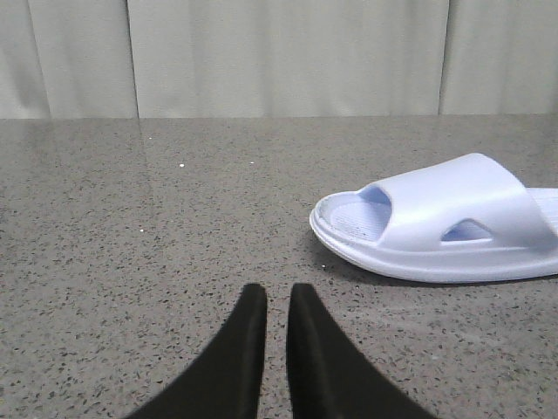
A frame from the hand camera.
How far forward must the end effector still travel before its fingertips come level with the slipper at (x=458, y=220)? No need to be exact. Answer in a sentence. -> The approach depth from the fingertips to the slipper at (x=458, y=220) is about 13 centimetres.
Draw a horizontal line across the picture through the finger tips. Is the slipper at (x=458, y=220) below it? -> No.
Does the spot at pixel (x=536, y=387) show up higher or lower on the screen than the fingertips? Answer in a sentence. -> The spot at pixel (x=536, y=387) is lower in the photo.
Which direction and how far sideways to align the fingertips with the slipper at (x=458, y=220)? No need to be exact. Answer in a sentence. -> Lining my fingers up with the slipper at (x=458, y=220) takes a sideways move of 11 centimetres right.
